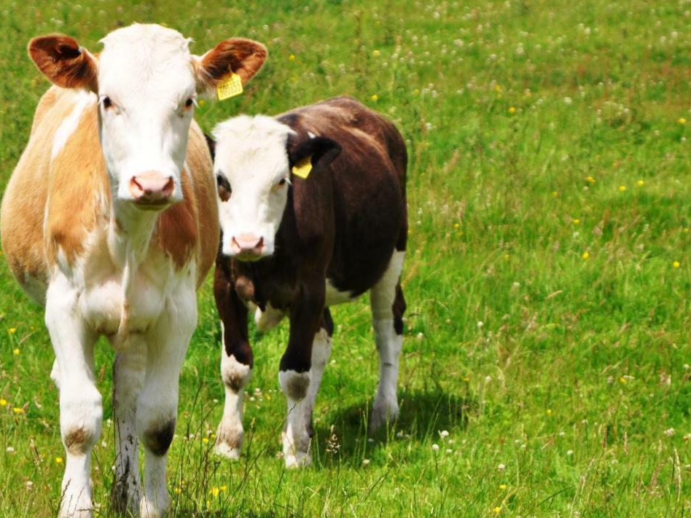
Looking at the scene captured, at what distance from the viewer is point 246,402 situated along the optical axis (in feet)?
54.3

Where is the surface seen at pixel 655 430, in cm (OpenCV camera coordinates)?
(197, 109, 1556)

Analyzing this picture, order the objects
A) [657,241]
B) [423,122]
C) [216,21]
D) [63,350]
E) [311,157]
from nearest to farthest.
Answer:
[63,350], [311,157], [657,241], [423,122], [216,21]

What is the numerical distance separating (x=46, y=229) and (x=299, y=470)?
353 cm

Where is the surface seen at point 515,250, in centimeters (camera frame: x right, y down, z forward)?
(147, -8, 2112)

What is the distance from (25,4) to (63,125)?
78.0 ft

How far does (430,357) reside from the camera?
60.2ft

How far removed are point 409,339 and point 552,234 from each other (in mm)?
3351

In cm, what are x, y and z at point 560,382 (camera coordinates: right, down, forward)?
(147, 85, 1675)

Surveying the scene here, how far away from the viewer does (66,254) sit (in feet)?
34.1

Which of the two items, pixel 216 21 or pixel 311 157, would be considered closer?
pixel 311 157

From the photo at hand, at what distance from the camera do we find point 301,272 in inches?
612

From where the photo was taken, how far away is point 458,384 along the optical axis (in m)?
17.0

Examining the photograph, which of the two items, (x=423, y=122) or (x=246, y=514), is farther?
(x=423, y=122)

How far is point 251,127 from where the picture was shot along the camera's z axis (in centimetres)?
1582

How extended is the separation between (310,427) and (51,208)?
16.3 feet

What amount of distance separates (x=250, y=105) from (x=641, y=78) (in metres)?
5.81

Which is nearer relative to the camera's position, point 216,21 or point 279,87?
point 279,87

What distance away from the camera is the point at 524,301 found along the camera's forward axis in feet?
62.9

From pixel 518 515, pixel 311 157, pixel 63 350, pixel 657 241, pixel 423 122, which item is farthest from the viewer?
pixel 423 122

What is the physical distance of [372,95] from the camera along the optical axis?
28.7m

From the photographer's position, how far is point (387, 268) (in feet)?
59.6

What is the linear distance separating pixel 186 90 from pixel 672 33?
80.5 feet
